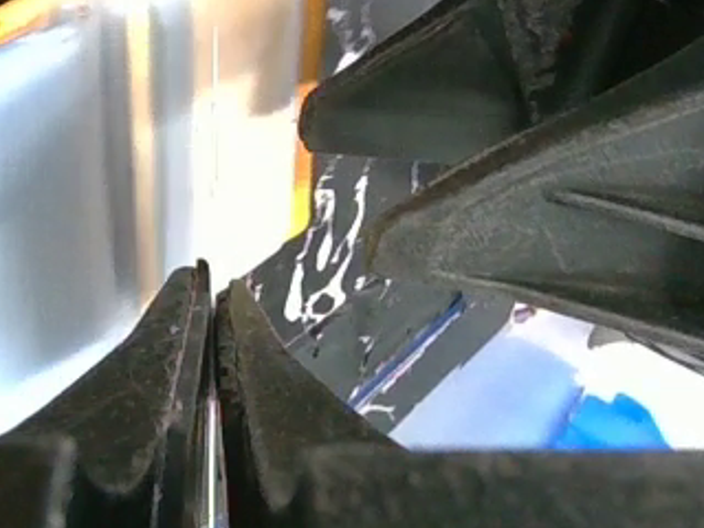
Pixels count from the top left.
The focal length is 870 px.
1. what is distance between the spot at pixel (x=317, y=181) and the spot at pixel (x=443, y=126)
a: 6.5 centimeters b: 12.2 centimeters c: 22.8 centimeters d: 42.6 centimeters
a: 6.5 centimeters
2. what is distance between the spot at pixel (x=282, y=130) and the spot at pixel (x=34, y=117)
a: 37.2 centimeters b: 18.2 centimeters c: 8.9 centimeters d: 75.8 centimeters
c: 8.9 centimeters
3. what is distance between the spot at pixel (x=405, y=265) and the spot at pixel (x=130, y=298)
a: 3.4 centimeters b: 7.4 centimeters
b: 7.4 centimeters
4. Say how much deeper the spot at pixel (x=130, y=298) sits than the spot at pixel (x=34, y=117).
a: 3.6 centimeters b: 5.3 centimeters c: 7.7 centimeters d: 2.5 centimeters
b: 5.3 centimeters
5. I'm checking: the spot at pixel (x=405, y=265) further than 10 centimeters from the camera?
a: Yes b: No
a: Yes
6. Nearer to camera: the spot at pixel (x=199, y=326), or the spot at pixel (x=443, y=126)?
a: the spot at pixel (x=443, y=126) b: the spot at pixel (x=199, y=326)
b: the spot at pixel (x=199, y=326)
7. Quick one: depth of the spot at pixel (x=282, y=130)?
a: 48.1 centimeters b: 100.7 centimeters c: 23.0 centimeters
c: 23.0 centimeters
